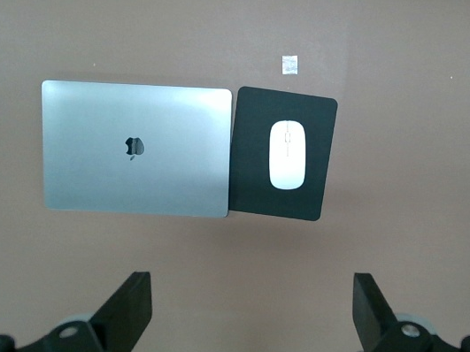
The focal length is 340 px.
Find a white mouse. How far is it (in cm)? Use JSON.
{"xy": [286, 133], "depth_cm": 56.1}
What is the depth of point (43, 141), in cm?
55.3
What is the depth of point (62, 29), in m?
0.537
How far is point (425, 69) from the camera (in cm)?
55.0
